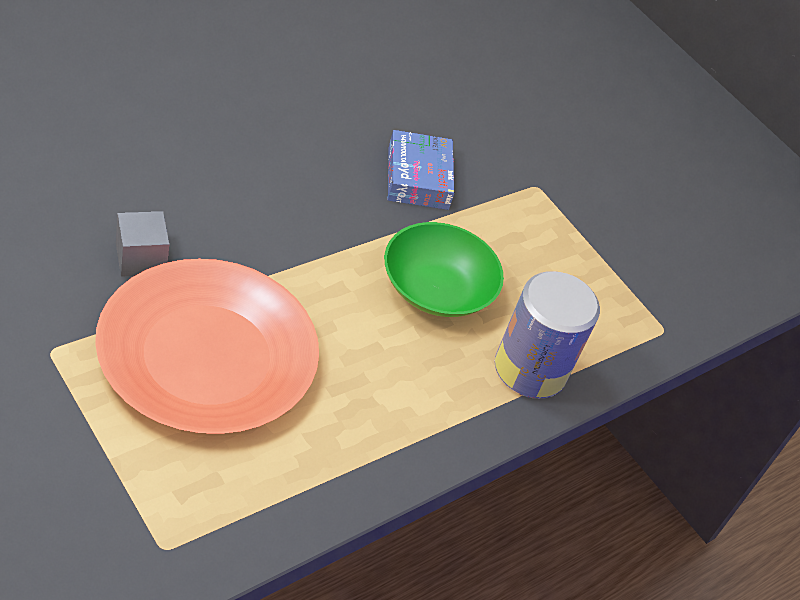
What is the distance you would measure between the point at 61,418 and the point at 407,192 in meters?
0.45

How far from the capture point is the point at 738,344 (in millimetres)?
1360

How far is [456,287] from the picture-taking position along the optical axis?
1322 millimetres

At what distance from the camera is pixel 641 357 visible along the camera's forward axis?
4.323 feet

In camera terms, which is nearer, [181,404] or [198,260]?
[181,404]

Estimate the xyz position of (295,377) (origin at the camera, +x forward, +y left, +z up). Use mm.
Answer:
(1191, 96, -71)

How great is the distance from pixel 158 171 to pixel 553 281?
1.426ft

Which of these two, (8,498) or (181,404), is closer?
(8,498)

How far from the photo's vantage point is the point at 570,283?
1.21m

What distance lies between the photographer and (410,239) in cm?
132.7

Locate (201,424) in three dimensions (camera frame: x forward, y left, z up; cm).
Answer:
(113.4, 17.4, -10.9)

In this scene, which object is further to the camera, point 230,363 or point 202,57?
point 202,57

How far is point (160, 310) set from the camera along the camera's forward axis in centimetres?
122.1

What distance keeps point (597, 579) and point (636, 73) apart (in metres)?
0.74

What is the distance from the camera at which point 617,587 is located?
74.50 inches

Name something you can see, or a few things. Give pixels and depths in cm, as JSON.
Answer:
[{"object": "bowl", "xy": [443, 269], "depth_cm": 133.5}, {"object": "plate", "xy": [207, 346], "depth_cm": 120.8}]

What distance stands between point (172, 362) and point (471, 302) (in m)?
0.31

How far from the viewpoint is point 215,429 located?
1130 mm
